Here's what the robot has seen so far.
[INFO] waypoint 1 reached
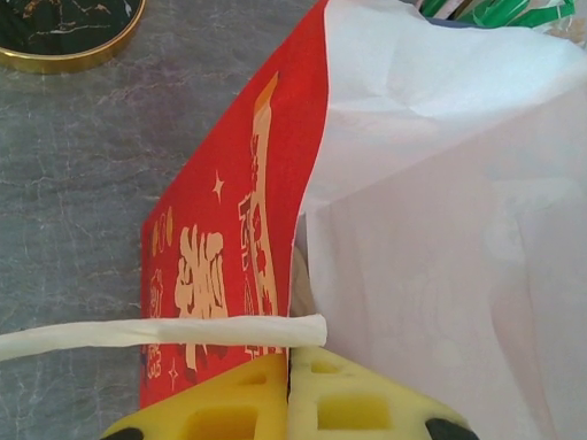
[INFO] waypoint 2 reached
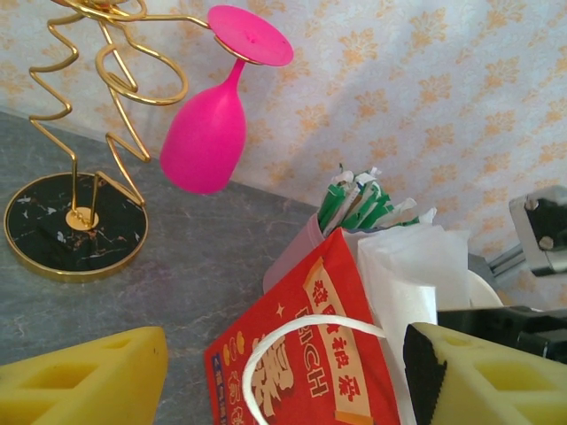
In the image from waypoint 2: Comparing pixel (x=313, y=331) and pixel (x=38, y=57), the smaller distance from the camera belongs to pixel (x=313, y=331).
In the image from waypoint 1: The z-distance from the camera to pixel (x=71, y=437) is 28.6 cm.
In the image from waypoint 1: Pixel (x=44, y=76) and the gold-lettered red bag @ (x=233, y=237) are 27.3 cm apart.
